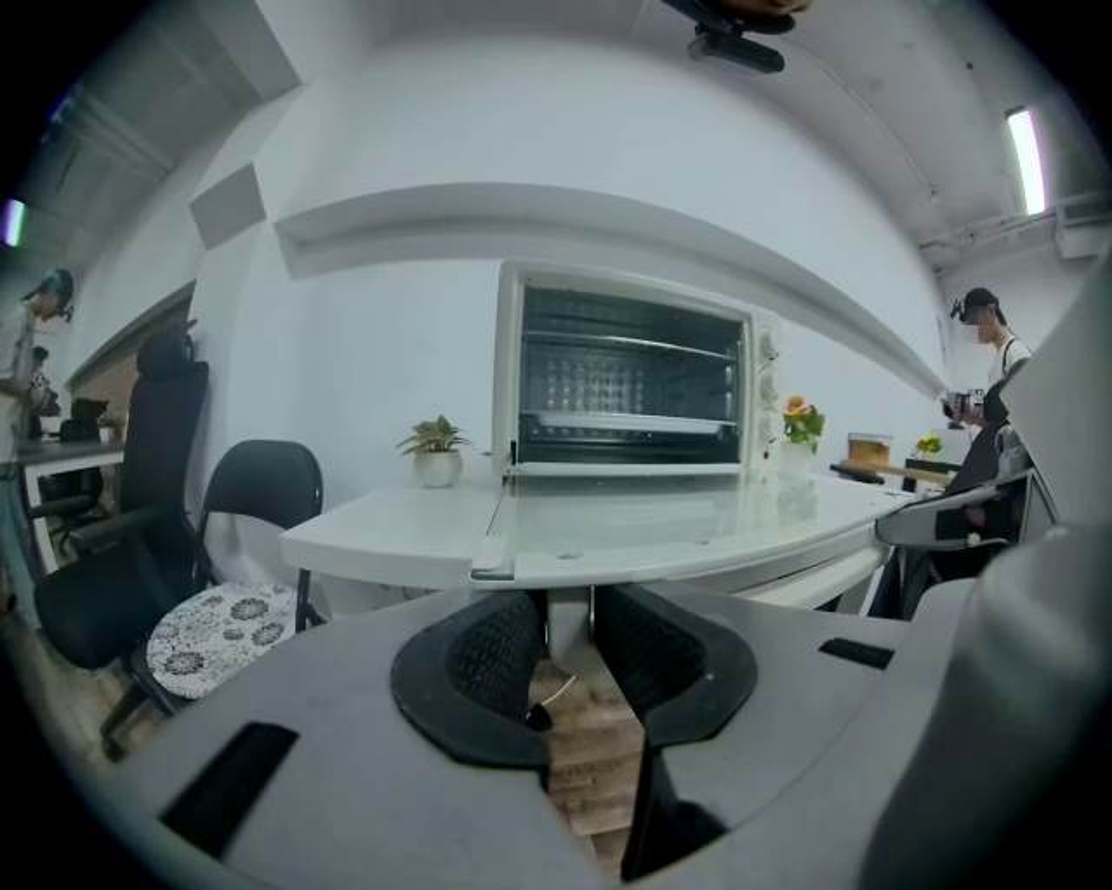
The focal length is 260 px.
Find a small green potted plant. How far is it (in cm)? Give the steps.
Pixel: (438, 464)
Endpoints: (415, 465), (464, 439)
Size in the image = sqrt((464 - 415)^2 + (465 - 439)^2) = 55 px
Actual size ≈ 6.5 cm
Distance from the camera = focal length * actual size / size in the image = 260 * 6.5 / 55 = 30.7 cm
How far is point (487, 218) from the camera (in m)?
0.67
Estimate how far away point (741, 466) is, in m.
0.33
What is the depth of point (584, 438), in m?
0.33
